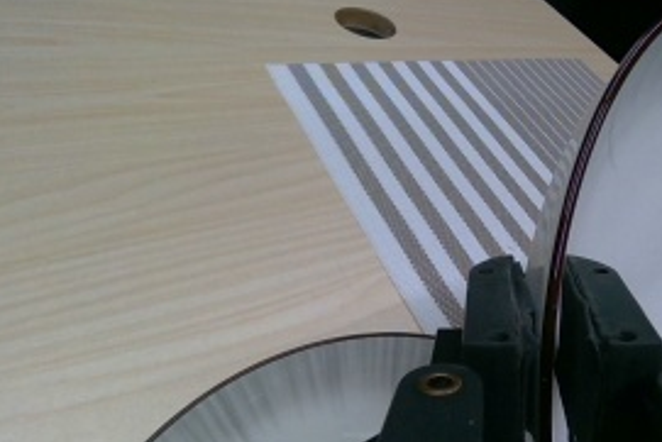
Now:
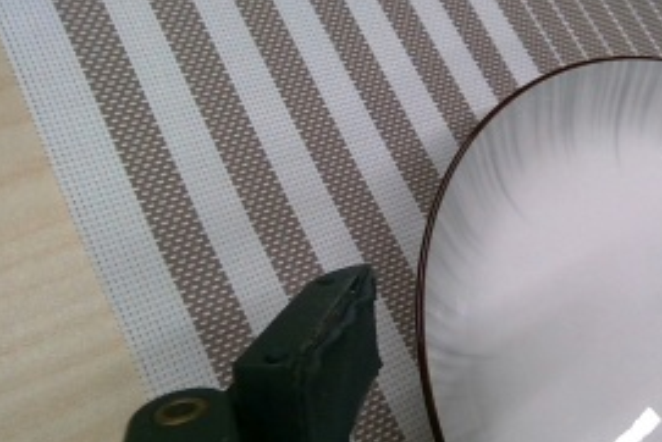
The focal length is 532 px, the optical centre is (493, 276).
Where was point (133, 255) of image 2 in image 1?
[363, 206]
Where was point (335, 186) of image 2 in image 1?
[444, 190]
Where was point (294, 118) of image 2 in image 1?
[423, 164]
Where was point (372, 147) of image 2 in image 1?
[459, 177]
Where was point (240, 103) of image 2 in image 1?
[399, 158]
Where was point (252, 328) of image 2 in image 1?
[416, 236]
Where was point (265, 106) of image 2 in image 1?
[409, 159]
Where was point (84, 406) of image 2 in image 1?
[352, 254]
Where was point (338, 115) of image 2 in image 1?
[442, 165]
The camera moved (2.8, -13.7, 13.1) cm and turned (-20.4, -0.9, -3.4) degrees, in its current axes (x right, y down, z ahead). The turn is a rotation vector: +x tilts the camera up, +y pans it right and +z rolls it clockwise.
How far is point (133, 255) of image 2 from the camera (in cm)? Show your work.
In image 1: (363, 206)
Lens distortion: small
Corrected for the turn = (363, 206) rotated by (20.4, 0.9, 3.4) degrees = (367, -14)
Shift in y = -14 - 255 = -269 px
Pixels from centre = -14 - 276 = -290 px
Depth = (focal length · move down - pixels from centre · move ahead) / shift = (532 · (-13.7) - (-290) · 13.1) / (-269) = (-7288.4 - (-3799)) / (-269) = -3489.4 / (-269) = 13.0 cm
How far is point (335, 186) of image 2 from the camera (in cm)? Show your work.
In image 1: (444, 190)
Lens distortion: small
Corrected for the turn = (444, 190) rotated by (20.4, 0.9, 3.4) degrees = (458, -29)
Shift in y = -29 - 186 = -215 px
Pixels from centre = -29 - 276 = -305 px
Depth = (focal length · move down - pixels from centre · move ahead) / shift = (532 · (-13.7) - (-305) · 13.1) / (-215) = (-7288.4 - (-3995.5)) / (-215) = -3292.9 / (-215) = 15.3 cm
